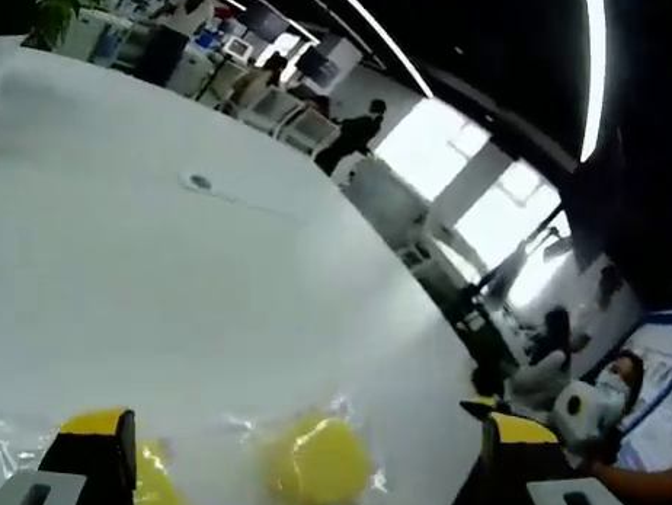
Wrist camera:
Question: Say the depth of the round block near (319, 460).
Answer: 7.4 inches.

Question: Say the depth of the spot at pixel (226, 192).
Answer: 20.0 inches.

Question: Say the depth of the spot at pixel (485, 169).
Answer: 175.5 inches.

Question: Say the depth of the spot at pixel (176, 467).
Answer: 5.8 inches.

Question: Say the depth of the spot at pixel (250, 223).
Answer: 19.1 inches.

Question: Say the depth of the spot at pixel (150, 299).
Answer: 9.6 inches.

